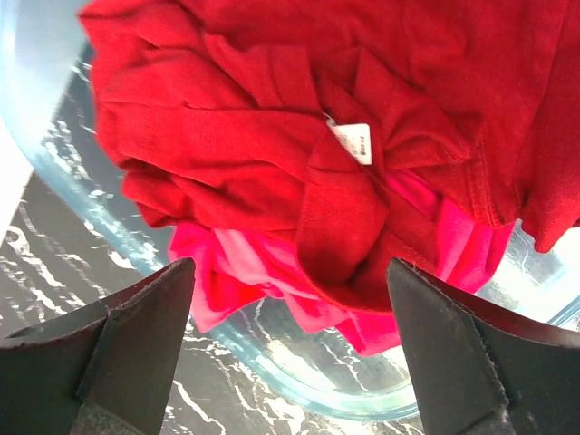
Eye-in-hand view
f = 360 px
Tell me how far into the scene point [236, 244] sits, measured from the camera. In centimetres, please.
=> I'd estimate 23 centimetres.
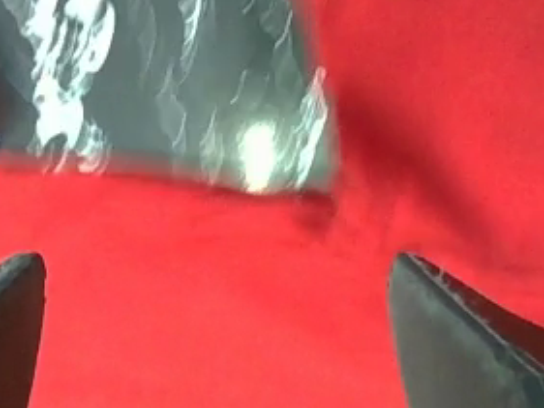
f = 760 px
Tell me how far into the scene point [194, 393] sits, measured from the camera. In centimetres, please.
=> I'd estimate 36 centimetres.
